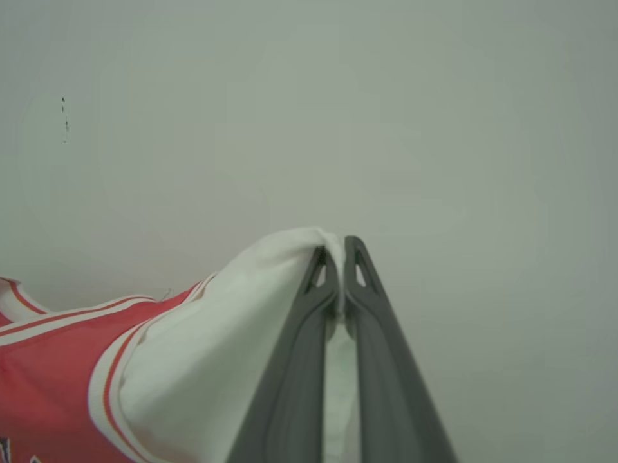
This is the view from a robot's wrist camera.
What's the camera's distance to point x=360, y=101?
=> ~32.6 centimetres
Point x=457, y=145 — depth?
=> ~30.9 centimetres
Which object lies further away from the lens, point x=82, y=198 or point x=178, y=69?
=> point x=82, y=198
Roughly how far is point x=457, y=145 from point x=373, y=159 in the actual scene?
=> ~8.8 centimetres
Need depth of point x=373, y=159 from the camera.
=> ~33.4 centimetres
